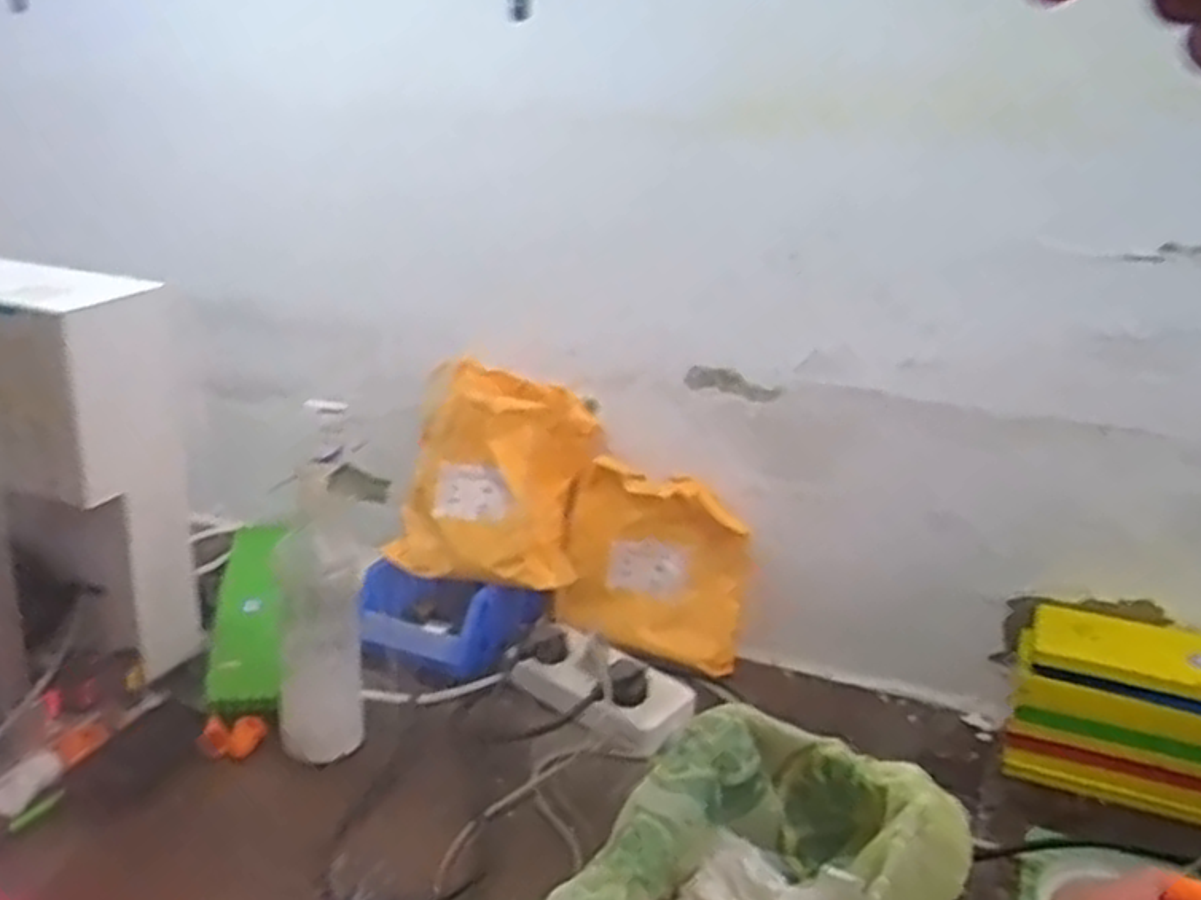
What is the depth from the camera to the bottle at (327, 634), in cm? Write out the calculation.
Edges: (322, 469), (322, 765)
Physical span parallel to the image plane ≈ 22.5 cm
Apparent span = 765 - 469 = 296 px
Focal length ≈ 1070 px
Distance = focal length * physical span / apparent span = 1070 * 22.5 / 296 = 81.3 cm
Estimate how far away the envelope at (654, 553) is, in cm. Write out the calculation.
Edges: (566, 540), (748, 592)
Physical span parallel to the image plane ≈ 16.6 cm
Apparent span = sqrt((748 - 566)^2 + (592 - 540)^2) = 189 px
Distance = focal length * physical span / apparent span = 1070 * 16.6 / 189 = 94.0 cm
